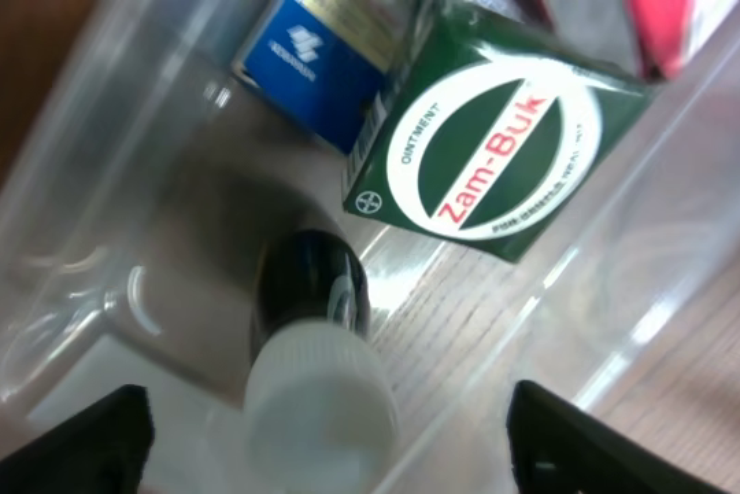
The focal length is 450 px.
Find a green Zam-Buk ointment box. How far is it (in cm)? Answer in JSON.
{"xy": [502, 115], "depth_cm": 11.5}
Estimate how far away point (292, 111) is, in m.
0.149
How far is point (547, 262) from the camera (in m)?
0.207
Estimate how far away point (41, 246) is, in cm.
18.7
